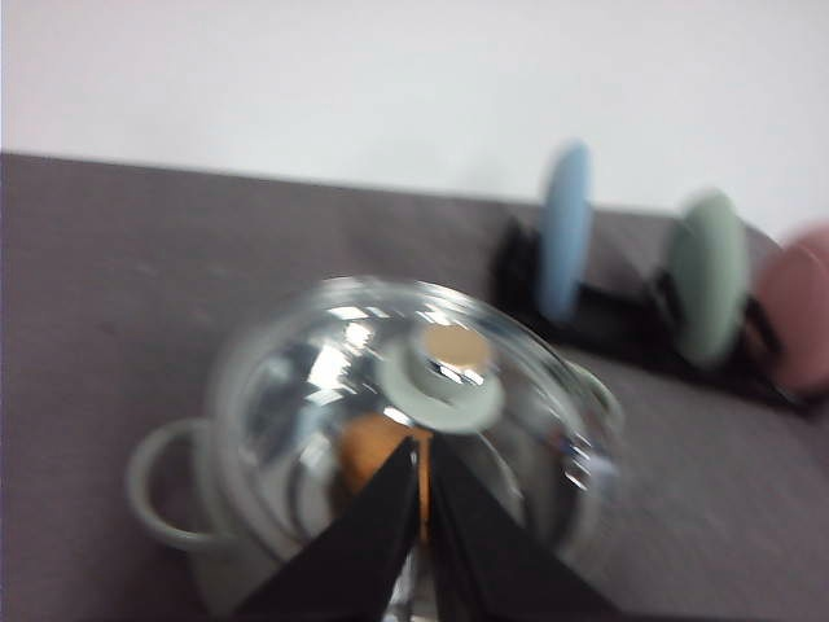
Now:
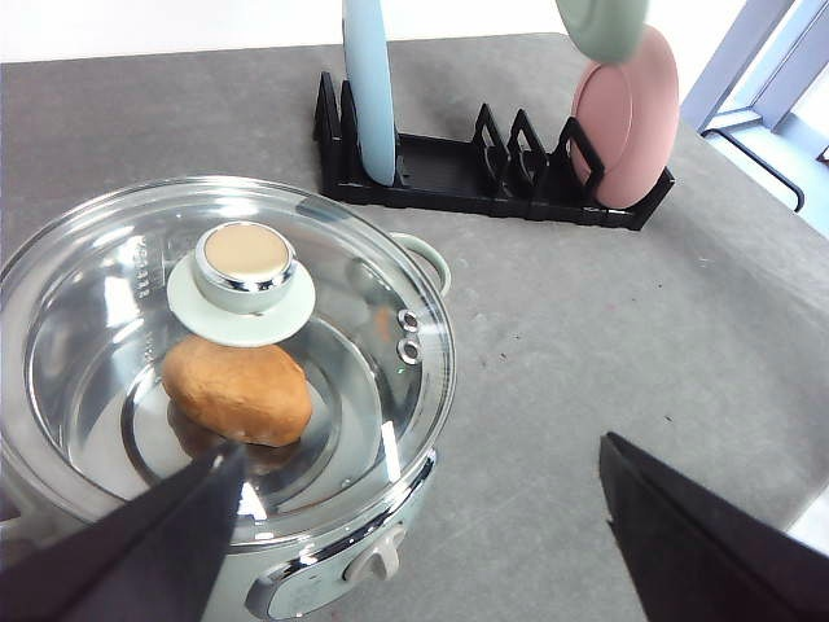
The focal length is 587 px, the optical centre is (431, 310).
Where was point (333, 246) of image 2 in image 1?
[511, 366]
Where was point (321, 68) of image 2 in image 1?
[508, 215]
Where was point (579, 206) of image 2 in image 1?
[747, 381]
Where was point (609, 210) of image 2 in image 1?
[780, 393]
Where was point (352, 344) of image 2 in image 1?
[506, 464]
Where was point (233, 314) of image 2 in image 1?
[427, 396]
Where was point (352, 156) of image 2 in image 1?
[528, 293]
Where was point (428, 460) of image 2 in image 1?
hidden
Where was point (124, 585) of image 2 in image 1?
on the gripper
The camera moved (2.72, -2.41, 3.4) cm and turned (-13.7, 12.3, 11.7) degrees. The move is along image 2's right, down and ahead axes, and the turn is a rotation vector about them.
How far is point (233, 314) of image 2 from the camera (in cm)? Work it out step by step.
Same point in image 1: (427, 396)
Lens distortion: small
Corrected for the turn = (427, 396) rotated by (13.7, -12.3, -11.7) degrees = (303, 268)
Parallax in x = 303 - 233 = 70 px
Pixels from centre = 303 - 431 = -128 px
Depth = (focal length * move right - pixels from centre * move ahead) / parallax = (587 * 2.72 - (-128) * 3.4) / 70 = (1596.64 - (-435.2)) / 70 = 2031.84 / 70 = 29.0 cm
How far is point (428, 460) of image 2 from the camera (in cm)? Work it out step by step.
Same point in image 1: hidden, so can't triangulate
Estimated depth: about 31.2 cm
